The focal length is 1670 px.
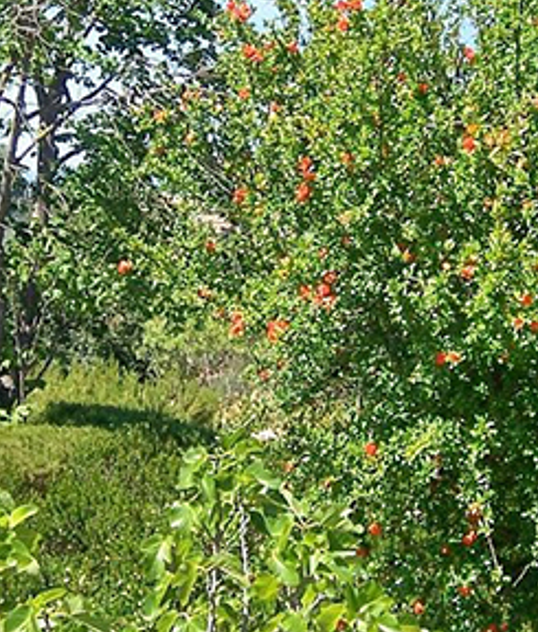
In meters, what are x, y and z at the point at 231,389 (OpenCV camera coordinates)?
(-0.40, 0.79, 18.11)

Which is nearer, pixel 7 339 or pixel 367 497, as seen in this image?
pixel 367 497

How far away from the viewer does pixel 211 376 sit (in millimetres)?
20306

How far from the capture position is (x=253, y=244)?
674 cm

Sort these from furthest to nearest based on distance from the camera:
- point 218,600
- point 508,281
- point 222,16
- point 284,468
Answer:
point 222,16 > point 284,468 > point 508,281 > point 218,600

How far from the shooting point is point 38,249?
46.9 ft

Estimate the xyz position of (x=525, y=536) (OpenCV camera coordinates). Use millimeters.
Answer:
(866, 742, 5637)

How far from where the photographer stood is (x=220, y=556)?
3744 millimetres

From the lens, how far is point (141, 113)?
12.4 m

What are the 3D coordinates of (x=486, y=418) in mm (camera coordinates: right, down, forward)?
(702, 329, 5384)

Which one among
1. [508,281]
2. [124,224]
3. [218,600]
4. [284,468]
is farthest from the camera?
[124,224]

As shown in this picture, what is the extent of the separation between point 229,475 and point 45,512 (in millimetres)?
5223

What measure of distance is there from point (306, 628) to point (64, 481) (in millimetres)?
6075

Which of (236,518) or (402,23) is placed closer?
(236,518)

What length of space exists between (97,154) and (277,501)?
11.0 m

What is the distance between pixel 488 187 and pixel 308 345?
0.84 meters

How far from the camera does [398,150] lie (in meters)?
5.72

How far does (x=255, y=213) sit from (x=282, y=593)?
101 inches

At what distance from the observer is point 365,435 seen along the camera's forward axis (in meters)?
5.77

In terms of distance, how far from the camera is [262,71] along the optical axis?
21.8 feet

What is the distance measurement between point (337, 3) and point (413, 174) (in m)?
1.14

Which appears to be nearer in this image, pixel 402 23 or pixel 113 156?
pixel 402 23

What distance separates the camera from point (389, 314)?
581 cm
